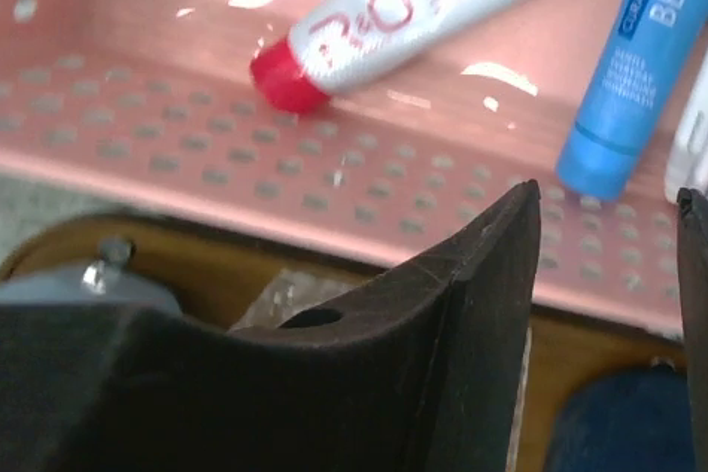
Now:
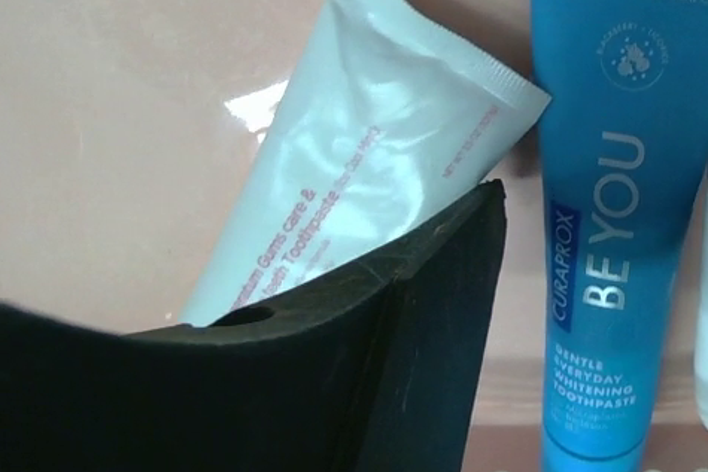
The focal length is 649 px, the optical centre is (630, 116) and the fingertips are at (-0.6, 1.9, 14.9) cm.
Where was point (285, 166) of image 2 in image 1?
out of view
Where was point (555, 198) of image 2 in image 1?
out of view
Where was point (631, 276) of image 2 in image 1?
[684, 4]
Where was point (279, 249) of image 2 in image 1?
out of view
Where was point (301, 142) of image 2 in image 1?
out of view
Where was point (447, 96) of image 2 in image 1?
out of view
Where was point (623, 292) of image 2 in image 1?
[676, 14]
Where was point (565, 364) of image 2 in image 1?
[618, 62]
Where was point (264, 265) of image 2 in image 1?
out of view
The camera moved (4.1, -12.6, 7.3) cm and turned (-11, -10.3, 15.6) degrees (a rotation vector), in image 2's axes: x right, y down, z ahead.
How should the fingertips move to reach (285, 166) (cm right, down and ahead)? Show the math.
Same point in image 1: out of view, so can't triangulate
Depth ≈ 13.8 cm
Right of the camera = (x - centre x) * depth / focal length = (285 - 630) * 13.8 / 649 = -7.3 cm
Down from the camera = (y - centre y) * depth / focal length = (166 - 116) * 13.8 / 649 = 1.1 cm
Offset = (right, down, depth) - fingertips = (-7.3, 1.1, 13.8) - (-0.6, 1.9, 14.9) = (-6.7, -0.8, -1.1) cm
Is that point where the fingertips would close? no
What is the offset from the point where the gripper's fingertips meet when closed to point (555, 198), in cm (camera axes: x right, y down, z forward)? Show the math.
Same point in image 1: out of view, so can't triangulate
Depth ≈ 13.9 cm
Right of the camera = (x - centre x) * depth / focal length = (555 - 630) * 13.9 / 649 = -1.6 cm
Down from the camera = (y - centre y) * depth / focal length = (198 - 116) * 13.9 / 649 = 1.8 cm
Offset = (right, down, depth) - fingertips = (-1.6, 1.8, 13.9) - (-0.6, 1.9, 14.9) = (-1.0, -0.1, -1.0) cm
Is that point where the fingertips would close? yes
